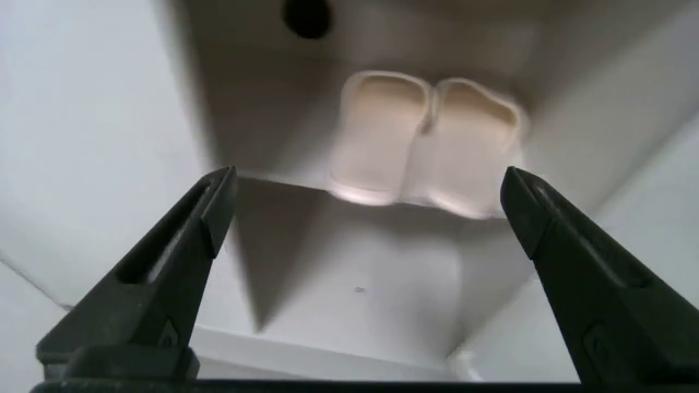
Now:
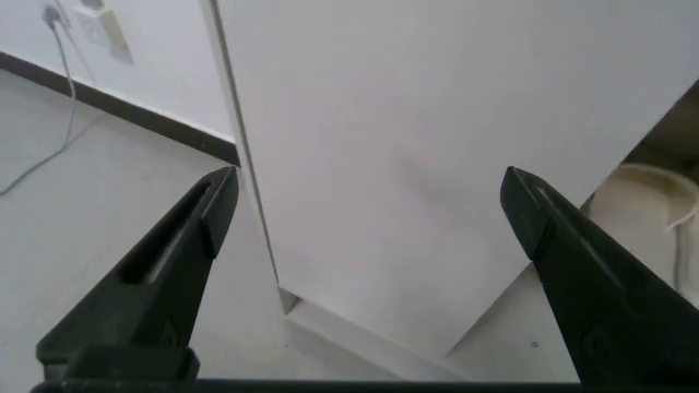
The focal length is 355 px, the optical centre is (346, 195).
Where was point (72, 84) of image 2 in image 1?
out of view
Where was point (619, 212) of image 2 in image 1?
[378, 122]
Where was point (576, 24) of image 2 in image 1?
out of view
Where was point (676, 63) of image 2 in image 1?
out of view
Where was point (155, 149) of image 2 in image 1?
out of view
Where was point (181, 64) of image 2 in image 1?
out of view
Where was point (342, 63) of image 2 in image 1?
out of view
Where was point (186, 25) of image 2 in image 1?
out of view
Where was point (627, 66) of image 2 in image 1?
out of view
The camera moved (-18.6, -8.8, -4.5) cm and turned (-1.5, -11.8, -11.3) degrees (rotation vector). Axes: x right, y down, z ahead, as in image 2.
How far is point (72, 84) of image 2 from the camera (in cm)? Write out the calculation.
In image 1: out of view, so can't triangulate
Depth ≈ 100.2 cm
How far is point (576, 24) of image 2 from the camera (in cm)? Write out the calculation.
In image 1: out of view, so can't triangulate
Depth ≈ 16.7 cm
